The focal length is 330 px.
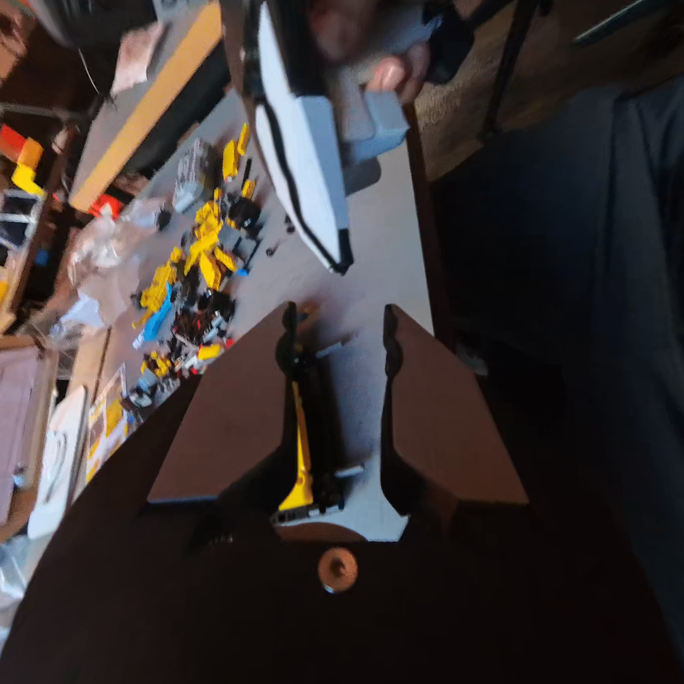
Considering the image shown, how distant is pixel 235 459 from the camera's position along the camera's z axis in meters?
0.071

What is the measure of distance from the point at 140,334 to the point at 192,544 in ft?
1.639

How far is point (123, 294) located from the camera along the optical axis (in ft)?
1.723

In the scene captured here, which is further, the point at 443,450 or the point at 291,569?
the point at 443,450

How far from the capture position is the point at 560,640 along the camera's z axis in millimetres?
44

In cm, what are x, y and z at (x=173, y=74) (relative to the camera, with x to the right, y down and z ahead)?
(-24.9, -39.3, 48.4)

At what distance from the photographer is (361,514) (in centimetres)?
19.9

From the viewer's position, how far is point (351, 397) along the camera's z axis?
225mm

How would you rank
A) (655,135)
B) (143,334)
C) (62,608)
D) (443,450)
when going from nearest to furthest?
(62,608)
(443,450)
(655,135)
(143,334)

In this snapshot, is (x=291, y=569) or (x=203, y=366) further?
(x=203, y=366)

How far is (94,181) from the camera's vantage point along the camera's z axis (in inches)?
26.21

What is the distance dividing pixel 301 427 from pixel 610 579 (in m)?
0.174

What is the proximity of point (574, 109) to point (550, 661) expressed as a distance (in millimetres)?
355

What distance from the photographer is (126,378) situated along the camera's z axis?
0.484 metres

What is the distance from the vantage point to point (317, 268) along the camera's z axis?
28.0cm

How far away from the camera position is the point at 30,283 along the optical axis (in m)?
1.538

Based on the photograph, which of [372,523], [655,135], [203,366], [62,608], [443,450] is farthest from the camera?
[203,366]

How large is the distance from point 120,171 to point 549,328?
31.74 inches

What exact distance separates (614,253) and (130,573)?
292mm

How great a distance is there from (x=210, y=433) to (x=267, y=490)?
19 mm

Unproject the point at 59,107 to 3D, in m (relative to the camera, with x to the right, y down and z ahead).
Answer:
(-0.612, -0.506, 0.712)

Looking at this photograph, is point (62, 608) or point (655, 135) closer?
point (62, 608)

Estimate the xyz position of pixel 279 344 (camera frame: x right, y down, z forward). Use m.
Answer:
(-0.020, 0.001, 0.105)
